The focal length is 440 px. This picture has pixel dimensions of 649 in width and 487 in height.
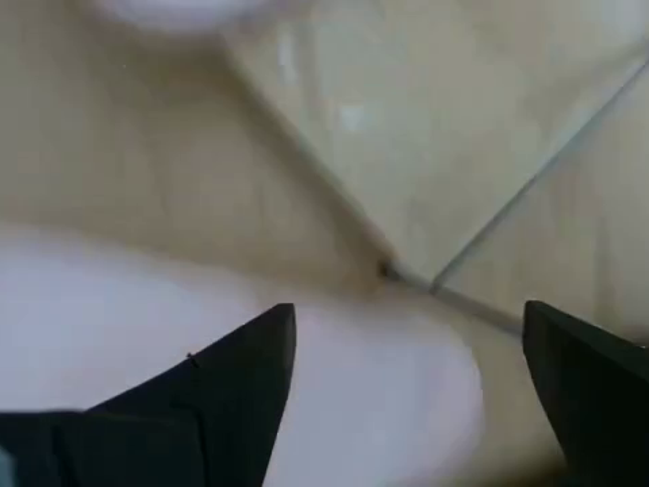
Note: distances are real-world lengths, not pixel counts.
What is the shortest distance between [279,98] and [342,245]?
0.08m

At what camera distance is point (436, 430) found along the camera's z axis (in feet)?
0.82

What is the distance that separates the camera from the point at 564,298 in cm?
27.4

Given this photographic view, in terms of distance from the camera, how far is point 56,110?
205 mm

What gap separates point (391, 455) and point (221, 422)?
8.19 inches

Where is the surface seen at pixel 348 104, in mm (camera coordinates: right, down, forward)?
(13, -75, 237)

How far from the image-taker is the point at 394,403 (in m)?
0.24

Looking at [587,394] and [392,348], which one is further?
[392,348]

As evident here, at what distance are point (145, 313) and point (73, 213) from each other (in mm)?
55

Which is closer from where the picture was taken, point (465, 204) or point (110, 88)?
point (110, 88)

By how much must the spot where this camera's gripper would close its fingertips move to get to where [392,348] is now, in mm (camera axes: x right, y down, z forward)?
(18, 40, 137)

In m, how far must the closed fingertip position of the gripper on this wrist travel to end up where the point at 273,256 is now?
0.13

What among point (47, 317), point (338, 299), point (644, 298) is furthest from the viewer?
point (644, 298)

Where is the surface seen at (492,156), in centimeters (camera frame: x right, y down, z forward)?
(10.2, -5.3, 25.6)

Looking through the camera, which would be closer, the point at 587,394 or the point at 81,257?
the point at 587,394

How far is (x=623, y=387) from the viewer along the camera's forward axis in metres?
0.07

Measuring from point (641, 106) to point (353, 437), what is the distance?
293 mm

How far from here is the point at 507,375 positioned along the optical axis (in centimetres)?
26.5

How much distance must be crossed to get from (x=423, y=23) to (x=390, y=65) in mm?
33

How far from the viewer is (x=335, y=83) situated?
236mm

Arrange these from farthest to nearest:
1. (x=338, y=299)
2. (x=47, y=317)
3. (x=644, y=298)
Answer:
(x=644, y=298) → (x=338, y=299) → (x=47, y=317)

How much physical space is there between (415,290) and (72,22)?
21.4 cm

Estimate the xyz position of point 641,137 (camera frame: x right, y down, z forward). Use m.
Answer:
(0.222, -0.075, 0.285)

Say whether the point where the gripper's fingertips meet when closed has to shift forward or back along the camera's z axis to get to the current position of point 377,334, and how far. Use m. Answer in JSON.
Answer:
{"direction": "forward", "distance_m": 0.135}

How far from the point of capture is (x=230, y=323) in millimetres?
222

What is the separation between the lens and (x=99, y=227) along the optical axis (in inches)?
8.22

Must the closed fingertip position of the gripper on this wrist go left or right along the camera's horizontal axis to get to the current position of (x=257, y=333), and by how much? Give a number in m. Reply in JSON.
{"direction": "left", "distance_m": 0.034}
